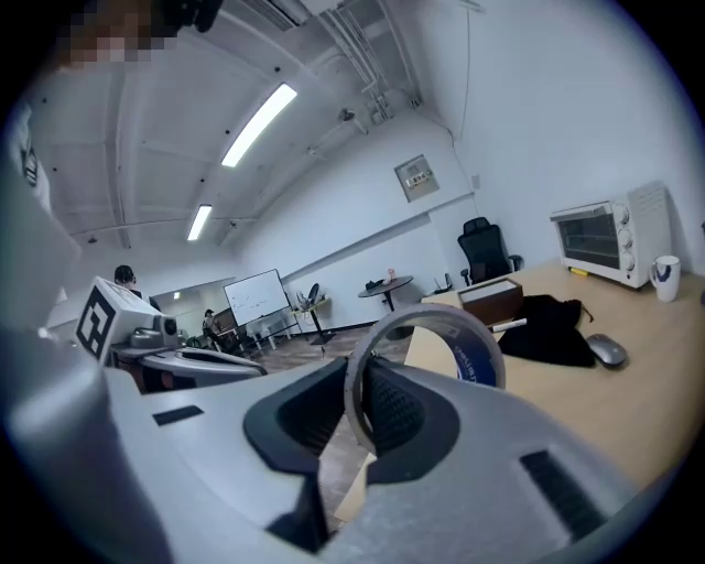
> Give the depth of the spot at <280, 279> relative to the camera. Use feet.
11.8ft
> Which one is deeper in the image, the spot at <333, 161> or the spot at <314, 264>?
The spot at <314, 264>
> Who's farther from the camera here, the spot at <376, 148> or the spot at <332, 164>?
The spot at <332, 164>
